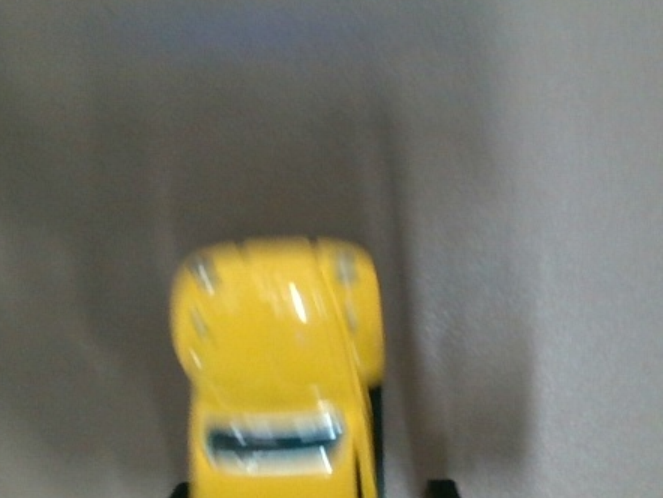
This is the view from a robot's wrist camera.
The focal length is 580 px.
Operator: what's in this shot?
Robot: A blurry view from above of a yellow toy car on a plain grey surface.
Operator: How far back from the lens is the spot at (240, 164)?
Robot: 5.7 inches
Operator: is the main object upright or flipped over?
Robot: upright
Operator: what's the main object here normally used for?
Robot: playing with, as a toy
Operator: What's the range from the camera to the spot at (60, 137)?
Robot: 5.8 inches
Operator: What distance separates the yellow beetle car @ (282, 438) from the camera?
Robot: 4.5 inches
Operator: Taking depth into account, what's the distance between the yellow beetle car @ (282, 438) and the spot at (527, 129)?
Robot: 3.6 inches
